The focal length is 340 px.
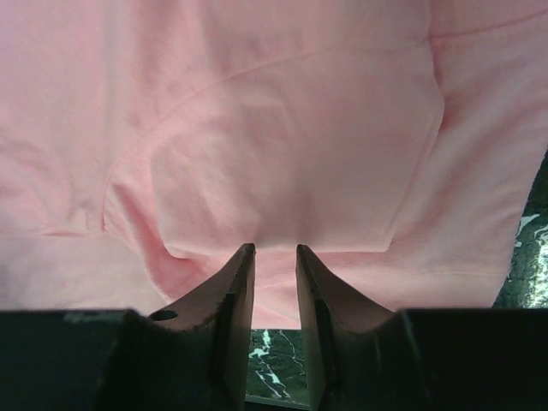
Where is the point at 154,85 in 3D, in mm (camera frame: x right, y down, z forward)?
(-54, -54, 146)

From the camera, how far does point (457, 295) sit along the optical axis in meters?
0.168

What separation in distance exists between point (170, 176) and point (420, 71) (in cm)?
12.0

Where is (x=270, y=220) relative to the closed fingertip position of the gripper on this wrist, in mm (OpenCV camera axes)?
(-2, -14, 10)

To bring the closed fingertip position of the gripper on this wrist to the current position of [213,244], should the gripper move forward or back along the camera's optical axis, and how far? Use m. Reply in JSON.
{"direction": "forward", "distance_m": 0.021}

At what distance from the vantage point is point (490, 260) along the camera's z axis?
0.154m

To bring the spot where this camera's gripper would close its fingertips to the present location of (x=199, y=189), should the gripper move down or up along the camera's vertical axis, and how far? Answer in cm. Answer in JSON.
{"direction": "up", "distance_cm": 2.9}

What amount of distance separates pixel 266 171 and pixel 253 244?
1.30 inches

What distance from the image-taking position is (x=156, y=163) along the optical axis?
0.557 ft

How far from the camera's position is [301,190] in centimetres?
15.0

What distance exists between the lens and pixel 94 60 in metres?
0.147

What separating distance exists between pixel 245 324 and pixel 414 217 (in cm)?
8.6

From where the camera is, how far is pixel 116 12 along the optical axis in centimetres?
13.2

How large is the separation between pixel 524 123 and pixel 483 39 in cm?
3.5

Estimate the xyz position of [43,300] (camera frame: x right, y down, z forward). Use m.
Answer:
(-0.221, 0.086, 0.313)

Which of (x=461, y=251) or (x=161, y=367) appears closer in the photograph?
(x=161, y=367)

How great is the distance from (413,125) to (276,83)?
0.053 m

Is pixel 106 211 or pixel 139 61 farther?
pixel 106 211

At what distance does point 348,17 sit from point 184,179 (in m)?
0.101

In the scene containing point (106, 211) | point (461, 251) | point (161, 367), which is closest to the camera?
point (161, 367)

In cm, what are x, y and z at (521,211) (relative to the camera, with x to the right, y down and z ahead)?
(10.1, 0.1, 13.8)

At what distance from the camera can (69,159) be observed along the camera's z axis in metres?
0.192

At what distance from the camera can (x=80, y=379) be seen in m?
0.030

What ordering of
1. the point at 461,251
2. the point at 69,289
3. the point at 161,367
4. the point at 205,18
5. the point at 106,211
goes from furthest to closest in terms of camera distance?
1. the point at 69,289
2. the point at 106,211
3. the point at 461,251
4. the point at 205,18
5. the point at 161,367

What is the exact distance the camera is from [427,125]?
12.2cm

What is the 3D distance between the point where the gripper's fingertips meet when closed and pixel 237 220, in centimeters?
2.6

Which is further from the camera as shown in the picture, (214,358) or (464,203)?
(464,203)
